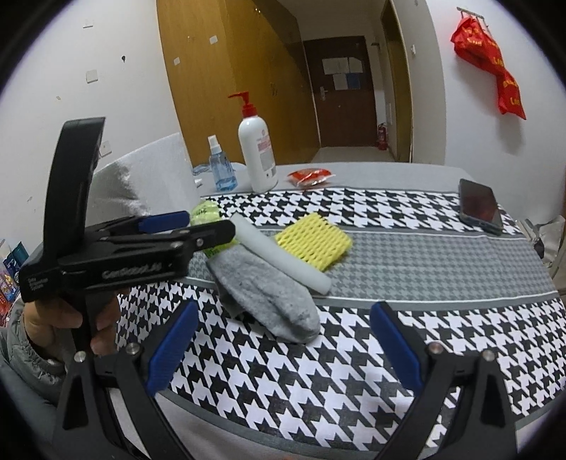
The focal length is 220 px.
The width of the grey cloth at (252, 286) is 4.1 cm.
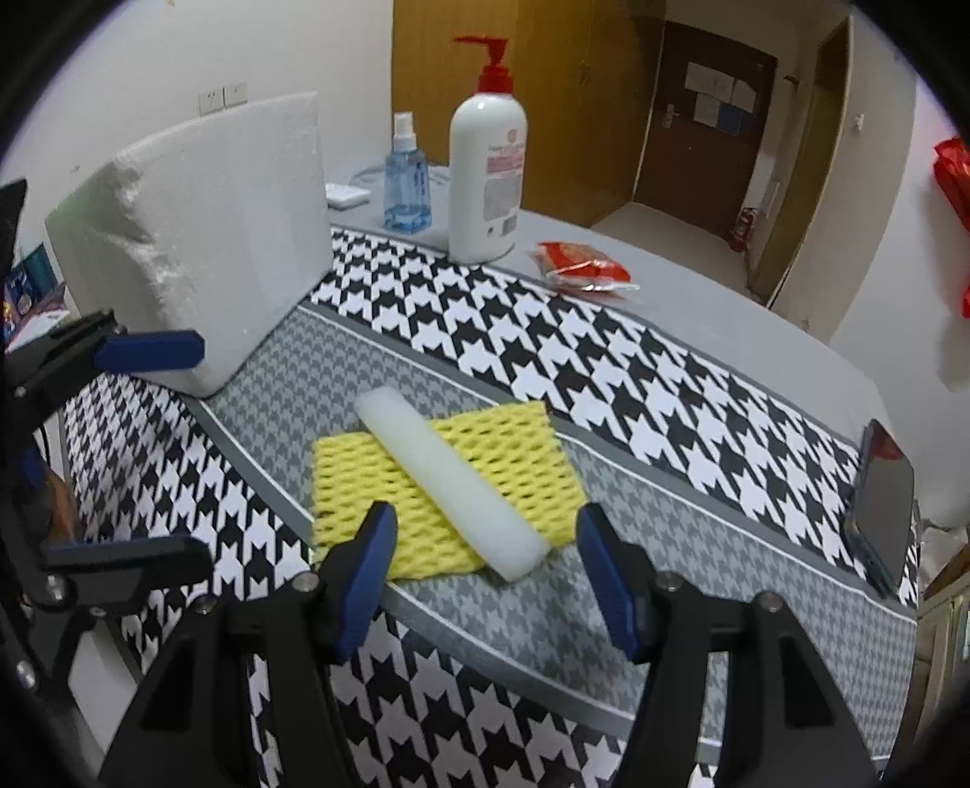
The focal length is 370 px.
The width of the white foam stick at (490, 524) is 2.0 cm.
